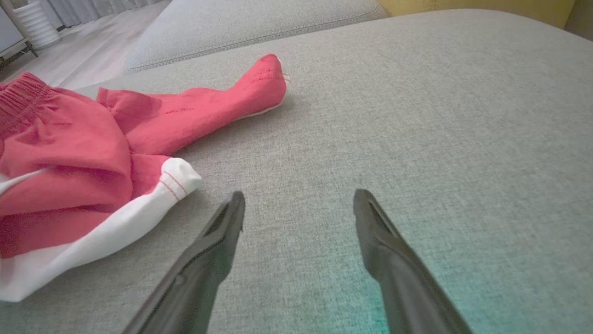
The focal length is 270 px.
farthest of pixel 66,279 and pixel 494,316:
pixel 66,279
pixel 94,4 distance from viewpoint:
3.008 meters
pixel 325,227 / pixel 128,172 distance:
0.114 meters
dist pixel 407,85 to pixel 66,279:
0.243 meters
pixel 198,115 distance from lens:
0.184 meters
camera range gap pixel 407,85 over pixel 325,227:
0.075 meters
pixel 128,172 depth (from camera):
0.151 meters
